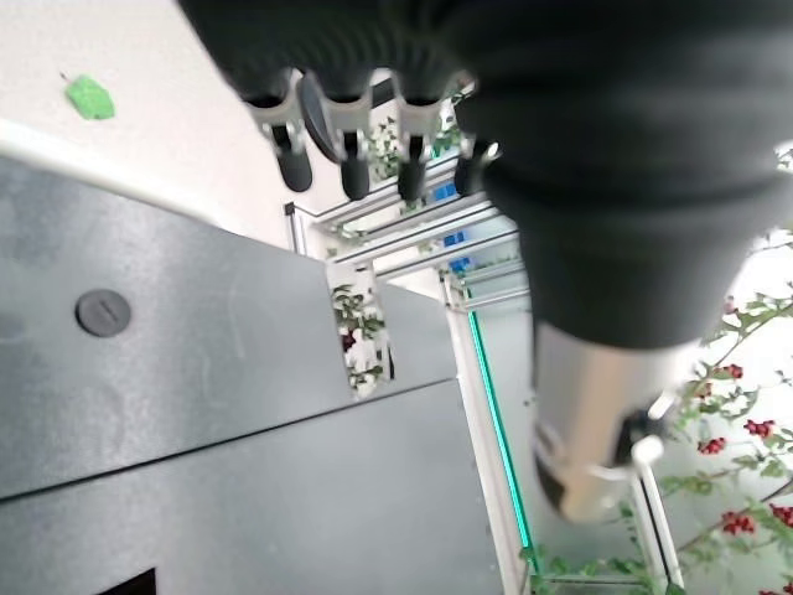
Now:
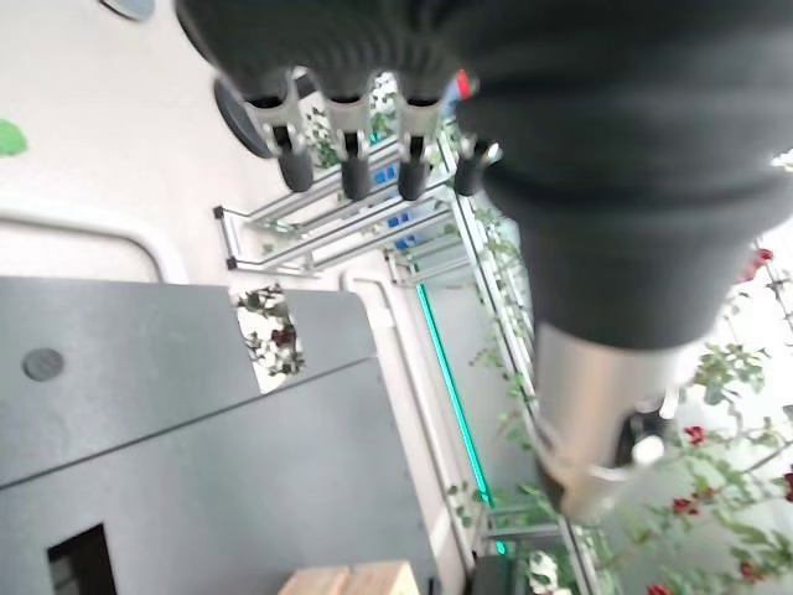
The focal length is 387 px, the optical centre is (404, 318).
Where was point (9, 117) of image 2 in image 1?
[101, 81]
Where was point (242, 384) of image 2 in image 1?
[331, 385]
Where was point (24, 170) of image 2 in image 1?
[108, 136]
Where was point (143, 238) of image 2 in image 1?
[215, 222]
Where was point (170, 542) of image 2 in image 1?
out of view
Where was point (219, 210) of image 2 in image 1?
[291, 206]
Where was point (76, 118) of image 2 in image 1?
[166, 95]
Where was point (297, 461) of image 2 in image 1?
[381, 496]
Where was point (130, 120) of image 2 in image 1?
[217, 107]
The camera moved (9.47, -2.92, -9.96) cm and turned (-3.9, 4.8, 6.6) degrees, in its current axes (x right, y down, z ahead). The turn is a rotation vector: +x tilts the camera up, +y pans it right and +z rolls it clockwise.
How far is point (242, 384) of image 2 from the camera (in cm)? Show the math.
In image 1: (331, 385)
Lens distortion: small
Without the rotation = (331, 385) rotated by (3.9, -4.8, -6.6) degrees = (305, 369)
Parallax in x = 305 - 242 = 63 px
Pixels from centre = 305 - 404 = -99 px
Depth = (focal length × move right - pixels from centre × move ahead) / parallax = (387 × 9.47 - (-99) × (-9.96)) / 63 = (3664.89 - 986.04) / 63 = 2678.85 / 63 = 42.5 cm
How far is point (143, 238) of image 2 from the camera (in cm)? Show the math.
In image 1: (215, 222)
Lens distortion: small
Without the rotation = (215, 222) rotated by (3.9, -4.8, -6.6) degrees = (157, 214)
Parallax in y = 214 - 238 = -24 px
Pixels from centre = 214 - 318 = -104 px
Depth = (focal length × move down - pixels from centre × move ahead) / parallax = (387 × (-2.92) - (-104) × (-9.96)) / (-24) = (-1130.04 - 1035.84) / (-24) = -2165.88 / (-24) = 90.2 cm
